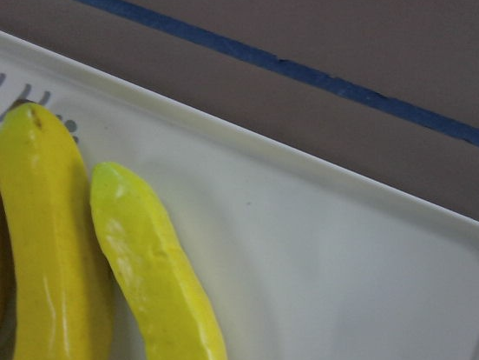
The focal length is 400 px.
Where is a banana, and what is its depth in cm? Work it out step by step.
Location: (168, 302)
Endpoints: (124, 295), (193, 270)
Span in pixels = √((193 − 124)² + (295 − 270)²) = 73 px
Real span ≈ 3.2 cm
Distance = focal length × real span ÷ span in pixels = 400 × 3.2 ÷ 73 = 17.5 cm
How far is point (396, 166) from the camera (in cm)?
22.0
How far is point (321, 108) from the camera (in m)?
0.22
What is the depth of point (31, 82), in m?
0.22
